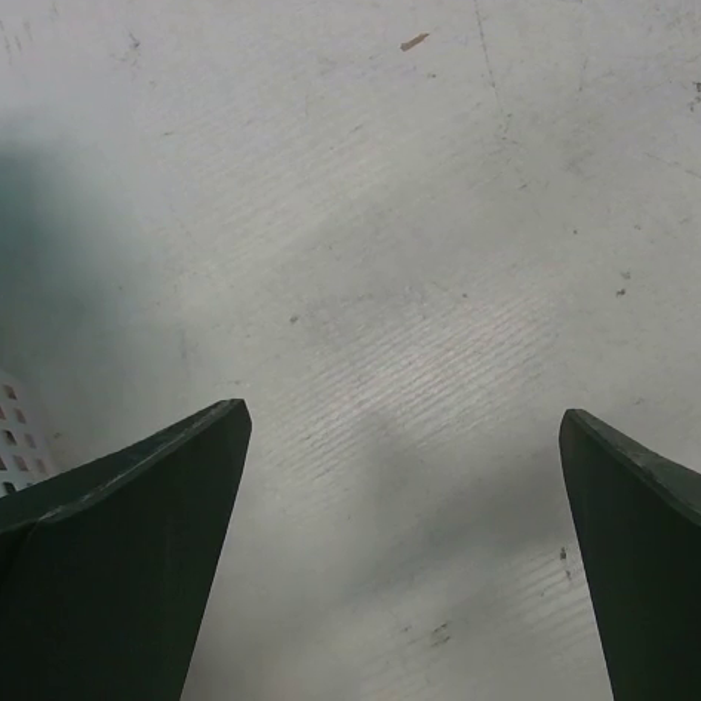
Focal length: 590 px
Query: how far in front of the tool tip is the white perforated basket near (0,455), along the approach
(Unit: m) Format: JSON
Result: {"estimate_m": 0.011}
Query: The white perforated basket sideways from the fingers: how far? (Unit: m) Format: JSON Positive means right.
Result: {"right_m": -0.135}
